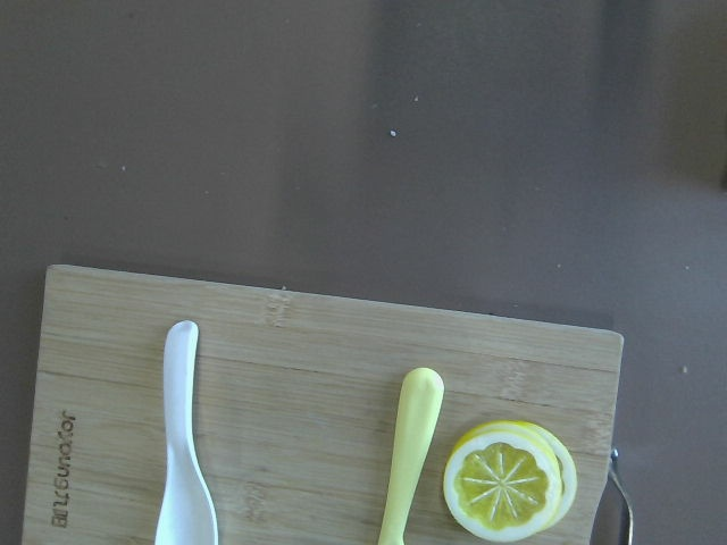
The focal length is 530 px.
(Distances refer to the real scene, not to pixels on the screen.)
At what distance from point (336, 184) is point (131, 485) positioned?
0.694 feet

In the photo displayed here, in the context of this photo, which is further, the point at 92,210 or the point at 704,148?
the point at 92,210

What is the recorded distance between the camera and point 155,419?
303mm

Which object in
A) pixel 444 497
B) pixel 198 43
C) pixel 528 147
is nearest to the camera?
pixel 444 497

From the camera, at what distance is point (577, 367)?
276 mm

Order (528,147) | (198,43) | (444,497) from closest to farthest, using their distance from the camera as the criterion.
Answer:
(444,497)
(528,147)
(198,43)

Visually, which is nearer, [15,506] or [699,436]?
[699,436]

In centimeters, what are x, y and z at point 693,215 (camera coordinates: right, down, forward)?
(17.8, -3.0, 28.3)

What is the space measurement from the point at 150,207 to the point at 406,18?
0.618 ft

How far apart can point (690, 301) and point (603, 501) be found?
0.392 ft

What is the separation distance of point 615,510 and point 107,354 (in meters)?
0.30

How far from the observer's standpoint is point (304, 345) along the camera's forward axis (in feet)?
0.96

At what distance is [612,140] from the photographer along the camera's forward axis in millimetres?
288

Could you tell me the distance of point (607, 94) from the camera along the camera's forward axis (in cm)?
28.8

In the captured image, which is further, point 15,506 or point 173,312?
point 15,506

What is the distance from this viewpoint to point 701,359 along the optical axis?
11.17 inches

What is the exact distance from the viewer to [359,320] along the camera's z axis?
290 mm

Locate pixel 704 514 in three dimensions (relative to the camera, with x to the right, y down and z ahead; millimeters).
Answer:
(185, 133, 284)

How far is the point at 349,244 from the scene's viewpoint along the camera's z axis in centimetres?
30.6

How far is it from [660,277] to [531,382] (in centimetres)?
9.2

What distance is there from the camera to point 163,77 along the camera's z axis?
31.9 cm

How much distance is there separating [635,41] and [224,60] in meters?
0.23

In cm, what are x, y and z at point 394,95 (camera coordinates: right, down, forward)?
(1.7, -10.1, 30.2)
